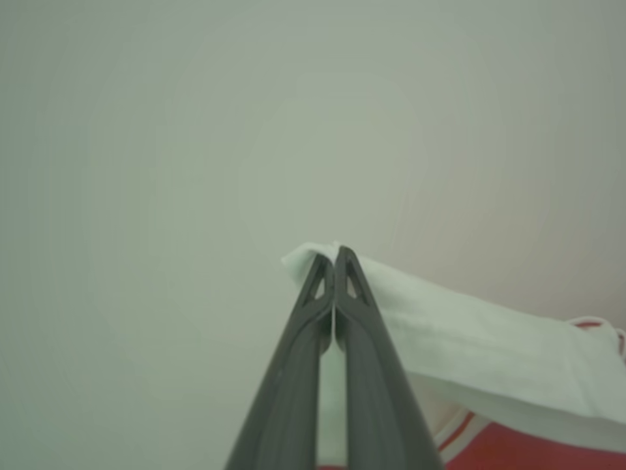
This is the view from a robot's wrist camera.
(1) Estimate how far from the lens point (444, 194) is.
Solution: 33.7 cm
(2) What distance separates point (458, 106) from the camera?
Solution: 33.2 cm
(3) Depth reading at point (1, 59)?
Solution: 28.1 cm
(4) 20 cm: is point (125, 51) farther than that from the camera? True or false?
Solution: true
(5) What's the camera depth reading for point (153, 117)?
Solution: 30.3 cm
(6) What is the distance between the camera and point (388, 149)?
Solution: 32.6 cm
